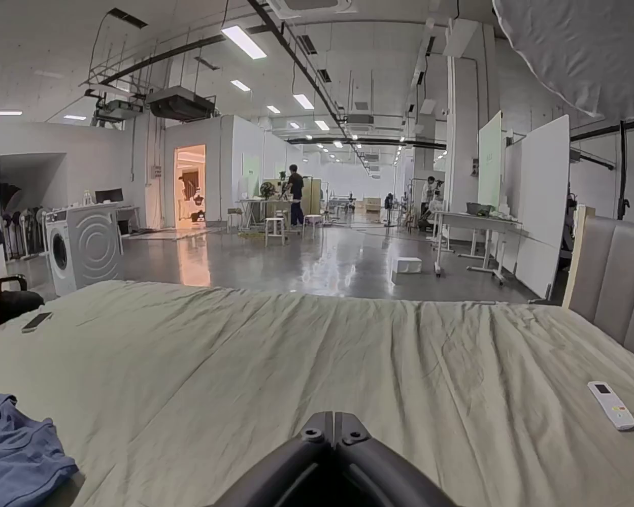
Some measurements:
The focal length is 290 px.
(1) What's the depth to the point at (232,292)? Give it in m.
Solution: I'd say 0.95 m.
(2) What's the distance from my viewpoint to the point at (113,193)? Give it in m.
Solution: Depth: 5.96 m.
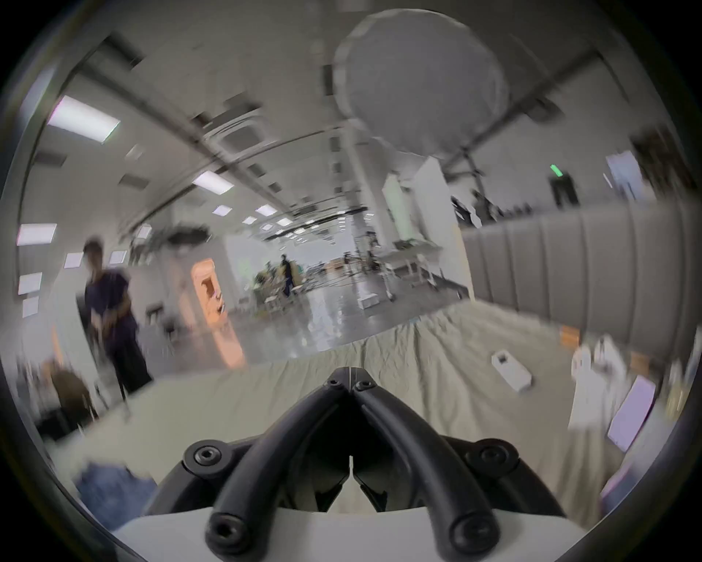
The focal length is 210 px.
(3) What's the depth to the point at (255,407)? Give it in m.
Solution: I'd say 0.54 m.
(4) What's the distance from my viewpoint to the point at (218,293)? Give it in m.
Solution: Depth: 6.30 m.
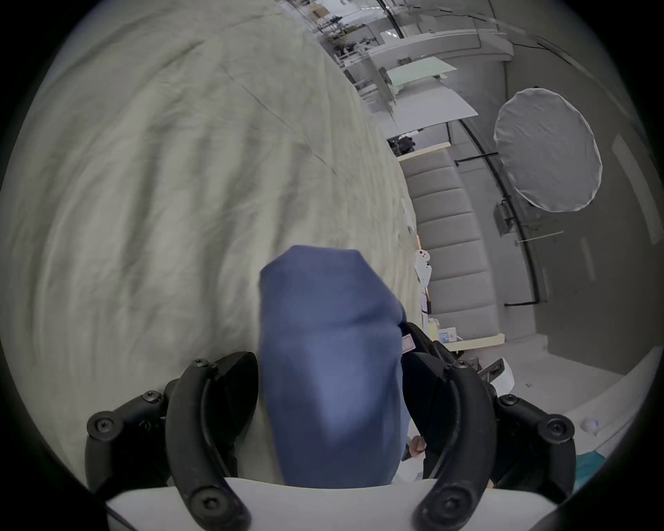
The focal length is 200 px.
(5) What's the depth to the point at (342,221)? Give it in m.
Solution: I'd say 0.21 m.
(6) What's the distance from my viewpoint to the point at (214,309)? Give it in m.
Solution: Depth: 0.08 m.
